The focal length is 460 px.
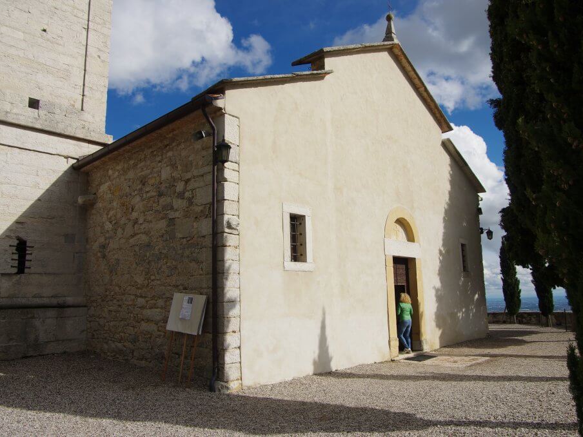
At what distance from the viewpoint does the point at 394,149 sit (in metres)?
9.98

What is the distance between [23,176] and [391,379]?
7796 mm

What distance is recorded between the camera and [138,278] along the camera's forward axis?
783cm

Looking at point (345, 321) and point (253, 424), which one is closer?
point (253, 424)

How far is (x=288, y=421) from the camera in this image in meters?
4.74

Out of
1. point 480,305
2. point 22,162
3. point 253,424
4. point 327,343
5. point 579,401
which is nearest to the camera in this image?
point 579,401

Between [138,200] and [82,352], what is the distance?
3.37 m

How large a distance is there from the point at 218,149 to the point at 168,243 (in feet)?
6.16

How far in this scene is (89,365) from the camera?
7.92 meters

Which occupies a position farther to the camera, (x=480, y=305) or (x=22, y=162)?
(x=480, y=305)

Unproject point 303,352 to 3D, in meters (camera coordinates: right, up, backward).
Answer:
(0.18, -2.01, -6.96)

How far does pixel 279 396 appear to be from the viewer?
5.77 meters

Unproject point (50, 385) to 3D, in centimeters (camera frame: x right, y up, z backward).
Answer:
(-335, -233, -649)

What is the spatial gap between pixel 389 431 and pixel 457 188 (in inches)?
360

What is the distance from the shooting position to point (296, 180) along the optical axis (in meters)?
7.39

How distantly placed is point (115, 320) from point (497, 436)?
6574 mm

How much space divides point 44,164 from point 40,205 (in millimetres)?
864

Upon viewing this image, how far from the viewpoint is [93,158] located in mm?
9003

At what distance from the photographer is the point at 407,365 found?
8084mm

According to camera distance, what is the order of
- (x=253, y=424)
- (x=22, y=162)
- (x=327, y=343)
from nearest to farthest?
(x=253, y=424)
(x=327, y=343)
(x=22, y=162)

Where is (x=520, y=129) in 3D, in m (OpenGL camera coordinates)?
(2.08, 0.81, -4.16)

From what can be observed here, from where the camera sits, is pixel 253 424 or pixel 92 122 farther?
pixel 92 122

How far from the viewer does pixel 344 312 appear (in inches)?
307
